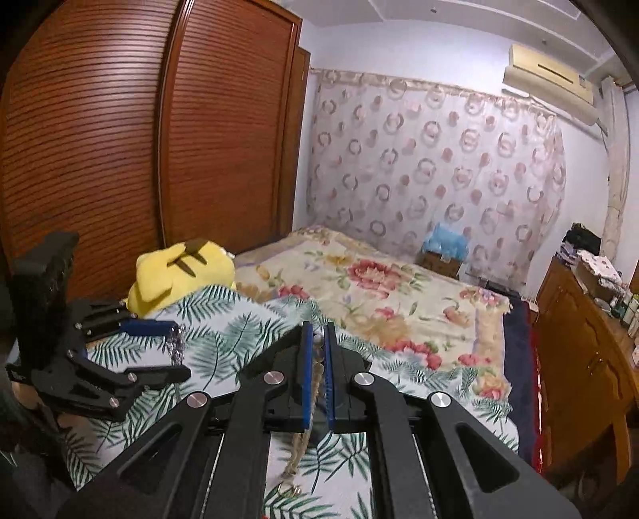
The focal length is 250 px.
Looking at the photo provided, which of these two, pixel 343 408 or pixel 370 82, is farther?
pixel 370 82

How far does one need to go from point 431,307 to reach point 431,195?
1.163 meters

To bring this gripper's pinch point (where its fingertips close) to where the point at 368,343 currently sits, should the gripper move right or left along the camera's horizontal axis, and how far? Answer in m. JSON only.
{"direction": "right", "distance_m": 0.163}

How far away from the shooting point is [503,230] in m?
1.529

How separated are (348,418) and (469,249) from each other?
6.893ft

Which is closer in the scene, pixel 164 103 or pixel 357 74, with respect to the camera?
pixel 164 103

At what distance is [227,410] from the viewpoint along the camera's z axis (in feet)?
0.216

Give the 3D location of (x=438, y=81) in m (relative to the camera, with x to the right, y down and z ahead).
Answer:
(0.958, -1.506, 1.356)

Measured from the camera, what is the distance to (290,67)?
1.010 meters

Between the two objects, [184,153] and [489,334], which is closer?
[184,153]

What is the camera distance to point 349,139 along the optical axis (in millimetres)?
1939

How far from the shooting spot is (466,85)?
1.252 metres

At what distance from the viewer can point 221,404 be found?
6.9cm

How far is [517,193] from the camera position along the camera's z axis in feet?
4.475

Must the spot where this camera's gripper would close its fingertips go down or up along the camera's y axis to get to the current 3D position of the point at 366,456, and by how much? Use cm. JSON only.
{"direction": "down", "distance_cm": 19.3}

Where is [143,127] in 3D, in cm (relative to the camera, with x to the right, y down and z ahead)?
(-63.0, -51.1, 60.8)

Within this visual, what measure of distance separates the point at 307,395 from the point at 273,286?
0.954 m

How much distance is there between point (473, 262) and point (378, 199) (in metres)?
0.986

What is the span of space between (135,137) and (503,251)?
93.24 inches

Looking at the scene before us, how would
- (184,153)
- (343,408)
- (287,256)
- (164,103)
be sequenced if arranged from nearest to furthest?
(343,408), (164,103), (184,153), (287,256)

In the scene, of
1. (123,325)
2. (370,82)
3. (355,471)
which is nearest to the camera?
(123,325)

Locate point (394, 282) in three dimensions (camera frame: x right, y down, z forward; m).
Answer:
(0.376, 0.063, 1.178)

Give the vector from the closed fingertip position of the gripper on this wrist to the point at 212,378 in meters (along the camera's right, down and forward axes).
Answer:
(-0.159, 0.126, 0.189)

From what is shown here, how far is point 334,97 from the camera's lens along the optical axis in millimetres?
1832

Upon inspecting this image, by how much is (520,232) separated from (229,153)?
2065 mm

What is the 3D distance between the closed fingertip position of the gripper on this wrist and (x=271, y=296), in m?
0.849

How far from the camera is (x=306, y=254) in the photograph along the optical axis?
128.5 centimetres
